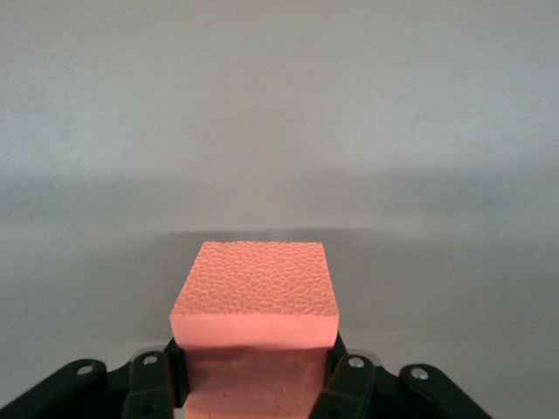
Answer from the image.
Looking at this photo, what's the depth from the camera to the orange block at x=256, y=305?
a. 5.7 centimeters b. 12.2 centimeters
b
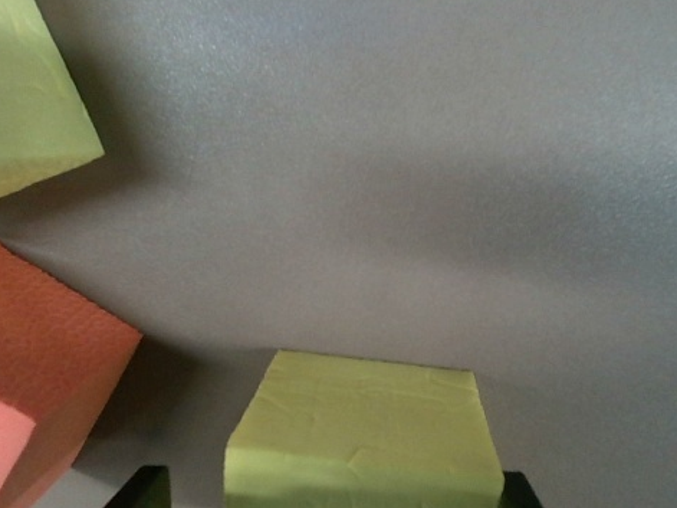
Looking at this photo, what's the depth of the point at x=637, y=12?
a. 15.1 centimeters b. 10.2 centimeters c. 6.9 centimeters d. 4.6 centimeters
a
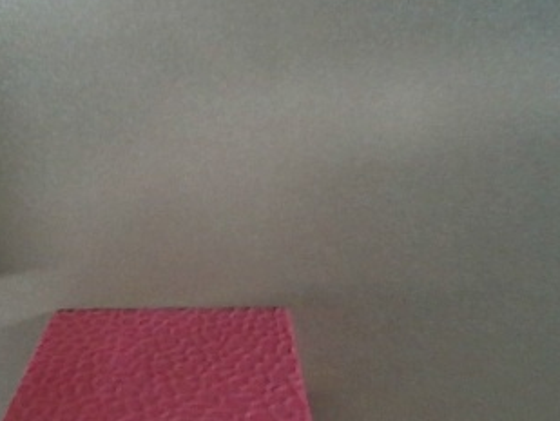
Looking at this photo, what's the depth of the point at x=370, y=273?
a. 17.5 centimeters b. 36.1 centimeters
a
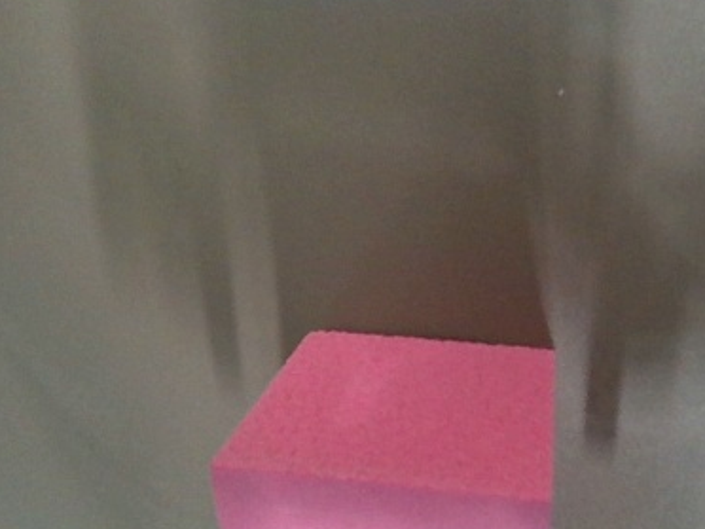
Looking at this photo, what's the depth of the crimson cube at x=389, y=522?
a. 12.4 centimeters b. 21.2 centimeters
a
